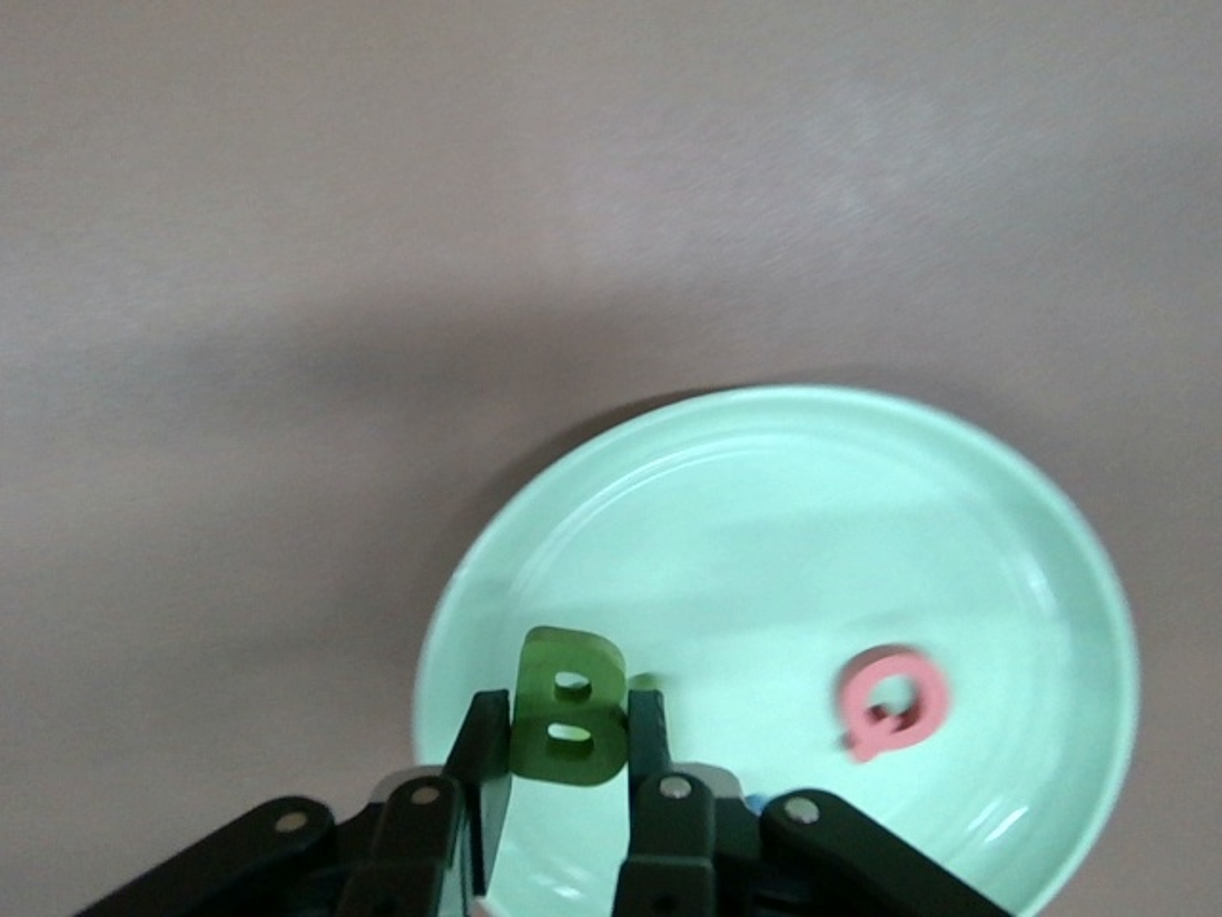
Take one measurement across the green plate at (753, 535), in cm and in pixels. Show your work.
Actual size ≈ 18.2 cm
Edge pixels: (483, 533), (1136, 701)
Size in pixels = √((1136 - 483)² + (701 - 533)²) = 674 px
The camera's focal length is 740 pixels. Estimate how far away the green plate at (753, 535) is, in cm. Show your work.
Depth = focal length × actual size / size in pixels = 740 × 18.2 / 674 = 20.0 cm
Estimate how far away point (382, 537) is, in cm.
22.1
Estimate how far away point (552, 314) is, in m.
0.20
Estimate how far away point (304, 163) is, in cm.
19.8
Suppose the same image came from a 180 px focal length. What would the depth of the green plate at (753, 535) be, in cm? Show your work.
Depth = focal length × actual size / size in pixels = 180 × 18.2 / 674 = 4.9 cm
